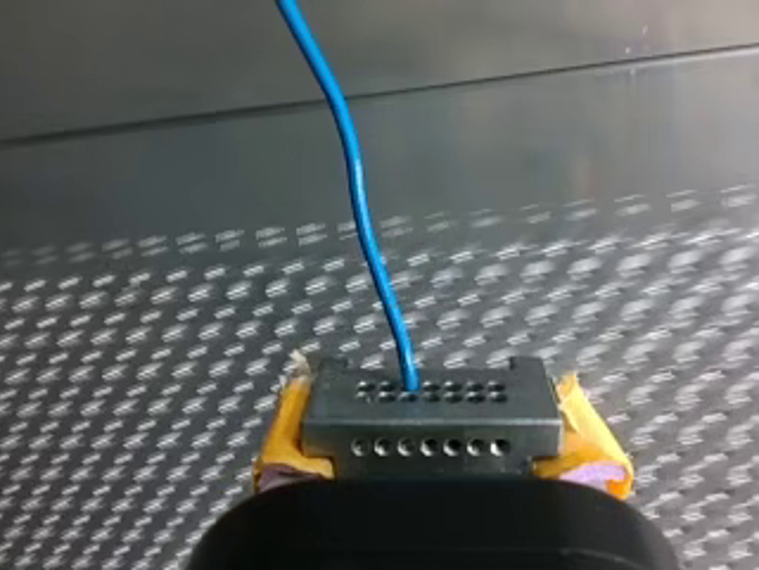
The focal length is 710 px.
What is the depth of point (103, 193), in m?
0.336
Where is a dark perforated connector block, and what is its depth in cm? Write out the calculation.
Position in the image: (475, 423)
Edge pixels: (304, 418), (558, 418)
Apparent size = 558 − 304 = 254 px
Actual size ≈ 4.0 cm
Distance from the camera = focal length × actual size ÷ apparent size = 710 × 4.0 ÷ 254 = 11.2 cm
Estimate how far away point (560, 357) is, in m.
0.318
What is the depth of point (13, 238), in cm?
35.4
